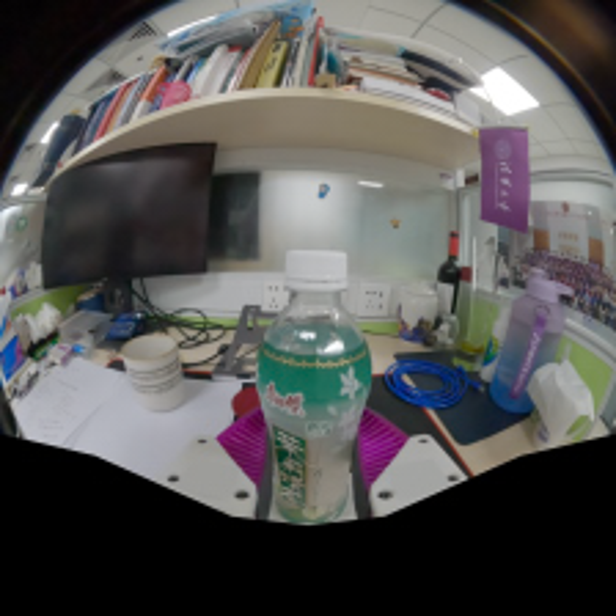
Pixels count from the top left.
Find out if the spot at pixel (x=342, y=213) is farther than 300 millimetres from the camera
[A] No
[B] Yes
[B]
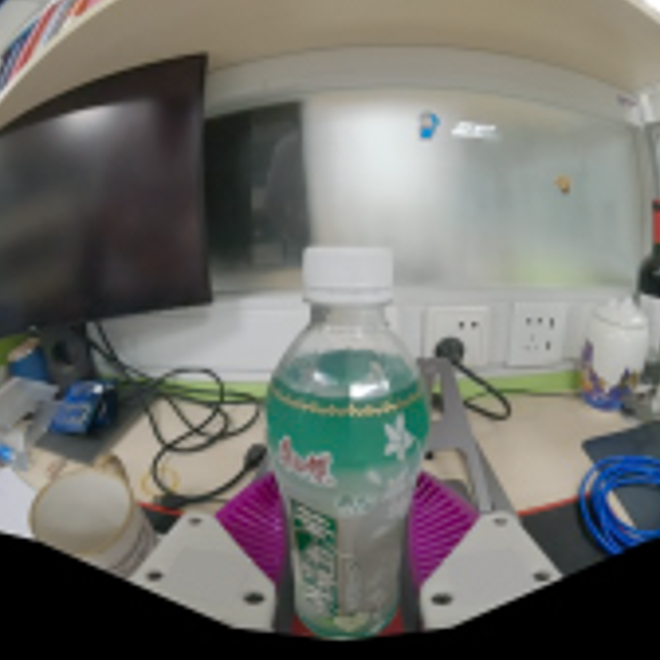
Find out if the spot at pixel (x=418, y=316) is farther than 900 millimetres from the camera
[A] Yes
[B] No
[B]
